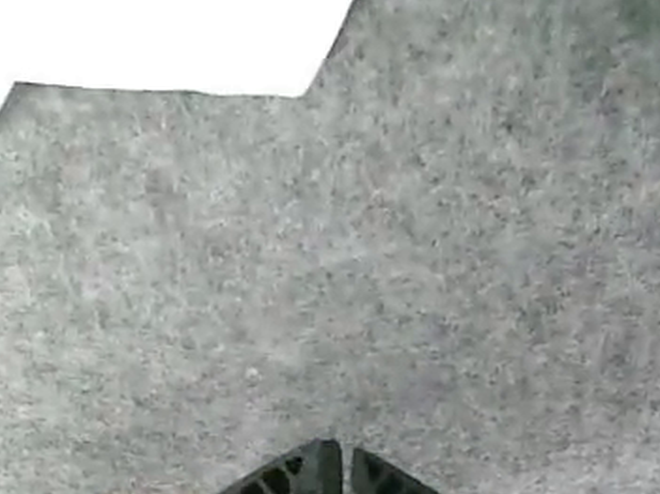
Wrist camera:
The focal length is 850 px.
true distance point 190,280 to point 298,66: 0.058 m
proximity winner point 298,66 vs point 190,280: Point 298,66
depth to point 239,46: 0.176 m
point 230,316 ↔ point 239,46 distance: 0.064 m
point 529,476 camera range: 0.217 m
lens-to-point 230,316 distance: 0.206 m
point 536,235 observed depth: 0.185 m
